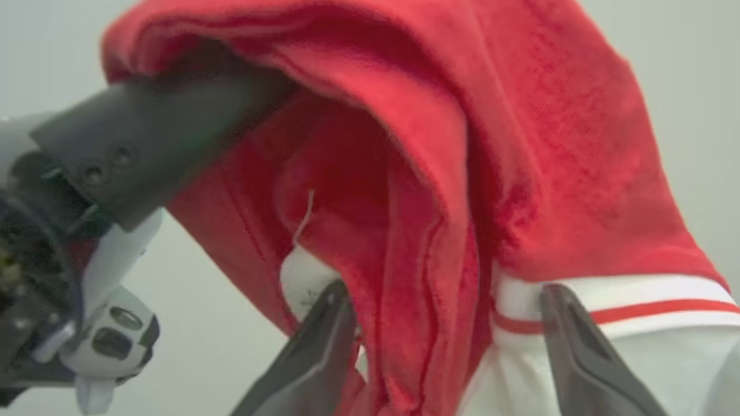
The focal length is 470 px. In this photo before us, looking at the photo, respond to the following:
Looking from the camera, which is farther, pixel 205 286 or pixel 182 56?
pixel 205 286

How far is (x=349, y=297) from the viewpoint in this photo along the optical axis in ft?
0.345

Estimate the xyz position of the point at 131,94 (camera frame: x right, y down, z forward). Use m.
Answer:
(-0.042, -0.020, 0.091)

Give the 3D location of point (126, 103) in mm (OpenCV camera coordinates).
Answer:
(-43, -18, 90)

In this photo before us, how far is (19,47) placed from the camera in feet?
1.849

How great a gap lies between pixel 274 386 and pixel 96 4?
0.715 m

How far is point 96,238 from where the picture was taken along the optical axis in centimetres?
9.3

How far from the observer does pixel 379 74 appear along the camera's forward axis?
8.5cm

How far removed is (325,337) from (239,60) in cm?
5.6

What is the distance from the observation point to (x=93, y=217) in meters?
0.092

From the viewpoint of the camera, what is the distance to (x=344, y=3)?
8.2 cm

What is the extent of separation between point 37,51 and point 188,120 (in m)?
0.614

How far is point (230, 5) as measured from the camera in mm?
84

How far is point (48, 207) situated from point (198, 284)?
59.9cm

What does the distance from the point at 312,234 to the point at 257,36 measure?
4.6cm

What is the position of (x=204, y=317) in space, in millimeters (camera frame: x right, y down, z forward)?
(-230, 155, 671)

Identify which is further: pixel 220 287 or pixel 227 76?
pixel 220 287

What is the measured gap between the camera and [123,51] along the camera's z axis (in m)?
0.093

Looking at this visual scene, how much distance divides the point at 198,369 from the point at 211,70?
681mm

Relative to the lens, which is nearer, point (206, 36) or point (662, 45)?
point (206, 36)

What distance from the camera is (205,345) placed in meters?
0.682
